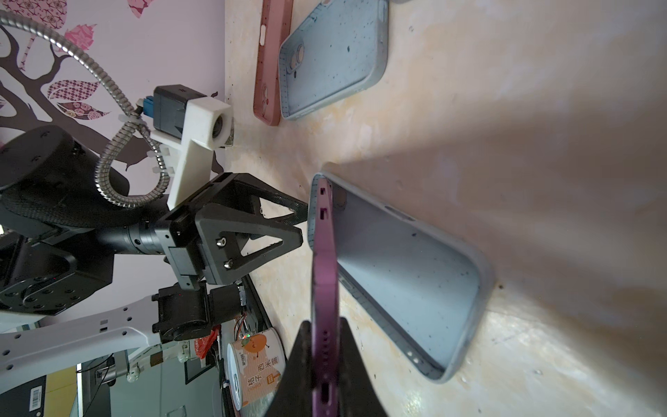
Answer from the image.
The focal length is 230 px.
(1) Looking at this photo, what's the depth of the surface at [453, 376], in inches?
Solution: 4.8 in
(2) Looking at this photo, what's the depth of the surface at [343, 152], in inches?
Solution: 7.5 in
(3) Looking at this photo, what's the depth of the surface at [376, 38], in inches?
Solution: 5.5 in
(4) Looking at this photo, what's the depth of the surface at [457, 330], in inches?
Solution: 4.6 in
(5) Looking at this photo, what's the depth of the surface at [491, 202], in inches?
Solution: 4.0 in
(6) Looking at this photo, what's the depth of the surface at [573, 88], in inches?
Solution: 3.1 in
